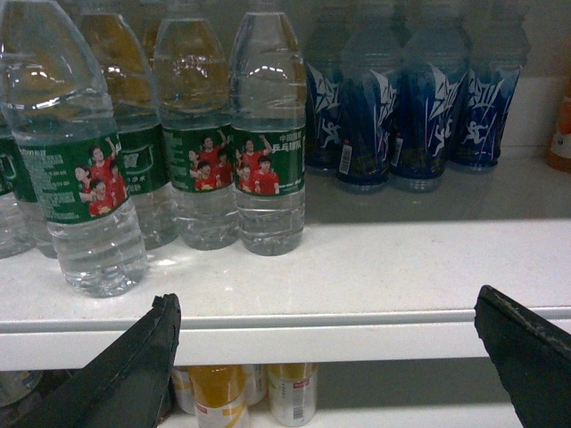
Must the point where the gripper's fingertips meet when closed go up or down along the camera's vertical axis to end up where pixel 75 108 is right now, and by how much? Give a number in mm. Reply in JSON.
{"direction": "up", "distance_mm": 93}

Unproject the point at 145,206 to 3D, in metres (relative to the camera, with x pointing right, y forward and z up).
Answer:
(-0.133, 0.318, 0.014)

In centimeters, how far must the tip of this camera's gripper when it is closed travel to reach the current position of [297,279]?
20.6

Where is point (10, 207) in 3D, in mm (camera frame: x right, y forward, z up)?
(-254, 315, 14)

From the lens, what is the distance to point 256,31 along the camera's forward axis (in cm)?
25.2

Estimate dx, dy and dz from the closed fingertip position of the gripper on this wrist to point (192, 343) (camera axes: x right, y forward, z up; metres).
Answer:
(-0.084, 0.160, -0.067)

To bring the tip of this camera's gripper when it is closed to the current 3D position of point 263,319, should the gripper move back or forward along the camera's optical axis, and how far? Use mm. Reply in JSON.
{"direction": "forward", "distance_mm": 166}

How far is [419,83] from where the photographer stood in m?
0.400

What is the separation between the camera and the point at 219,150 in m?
0.298

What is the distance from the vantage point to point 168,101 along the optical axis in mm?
275

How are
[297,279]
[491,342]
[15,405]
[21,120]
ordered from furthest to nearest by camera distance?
1. [15,405]
2. [297,279]
3. [21,120]
4. [491,342]

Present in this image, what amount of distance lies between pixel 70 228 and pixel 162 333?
198mm

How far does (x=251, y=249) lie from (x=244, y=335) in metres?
0.095

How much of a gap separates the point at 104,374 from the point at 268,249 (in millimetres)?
261

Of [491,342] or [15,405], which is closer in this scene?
[491,342]

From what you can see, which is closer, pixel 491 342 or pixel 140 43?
pixel 491 342

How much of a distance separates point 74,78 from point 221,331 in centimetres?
19.2

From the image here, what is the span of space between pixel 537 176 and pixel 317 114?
32.8 cm

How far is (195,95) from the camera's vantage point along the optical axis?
0.272m

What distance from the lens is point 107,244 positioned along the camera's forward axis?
259 mm

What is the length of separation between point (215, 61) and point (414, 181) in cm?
28.9

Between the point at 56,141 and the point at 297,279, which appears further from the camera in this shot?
the point at 297,279

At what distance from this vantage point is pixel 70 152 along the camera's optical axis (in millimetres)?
220

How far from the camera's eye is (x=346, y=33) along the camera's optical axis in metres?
0.404

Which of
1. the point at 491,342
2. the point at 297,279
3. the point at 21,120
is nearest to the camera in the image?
the point at 491,342

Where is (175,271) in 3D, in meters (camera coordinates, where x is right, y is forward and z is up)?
(-0.104, 0.313, -0.043)

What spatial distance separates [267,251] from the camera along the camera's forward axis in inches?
13.07
